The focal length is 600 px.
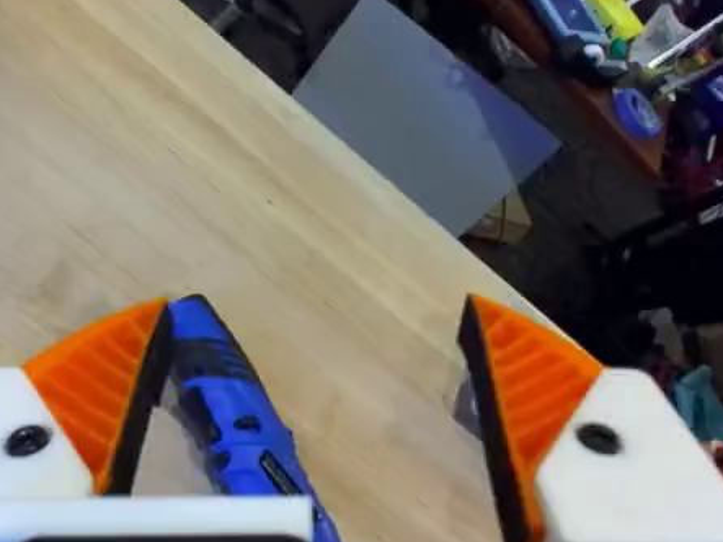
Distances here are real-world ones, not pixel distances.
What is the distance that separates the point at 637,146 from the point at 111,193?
3.870 feet

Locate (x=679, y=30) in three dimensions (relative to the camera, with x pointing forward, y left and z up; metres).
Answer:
(1.471, -0.741, 0.566)

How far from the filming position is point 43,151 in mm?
378

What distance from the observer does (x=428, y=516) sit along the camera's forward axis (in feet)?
1.468

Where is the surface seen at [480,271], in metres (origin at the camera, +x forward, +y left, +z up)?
(0.612, -0.118, -0.001)

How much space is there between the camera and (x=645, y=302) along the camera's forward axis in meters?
2.273

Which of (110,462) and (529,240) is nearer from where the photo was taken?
(110,462)

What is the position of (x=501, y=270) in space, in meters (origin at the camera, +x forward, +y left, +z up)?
(2.208, -0.501, 0.003)

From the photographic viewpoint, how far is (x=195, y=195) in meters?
0.439

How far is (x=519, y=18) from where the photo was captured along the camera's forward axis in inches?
48.35

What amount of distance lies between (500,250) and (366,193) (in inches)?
69.75

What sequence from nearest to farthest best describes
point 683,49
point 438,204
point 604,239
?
point 683,49 < point 438,204 < point 604,239

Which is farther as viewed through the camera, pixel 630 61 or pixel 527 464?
pixel 630 61

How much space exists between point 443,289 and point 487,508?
19.1 cm

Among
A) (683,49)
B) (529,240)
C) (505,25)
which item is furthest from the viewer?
(529,240)

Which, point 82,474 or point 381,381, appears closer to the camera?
point 82,474

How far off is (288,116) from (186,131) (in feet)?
0.358

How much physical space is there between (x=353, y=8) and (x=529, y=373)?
4.407 feet

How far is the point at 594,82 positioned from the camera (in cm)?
127.9

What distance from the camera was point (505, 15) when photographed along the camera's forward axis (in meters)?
1.226

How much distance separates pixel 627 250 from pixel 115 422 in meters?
2.725

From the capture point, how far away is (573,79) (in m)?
1.258

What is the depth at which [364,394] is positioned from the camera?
459 millimetres
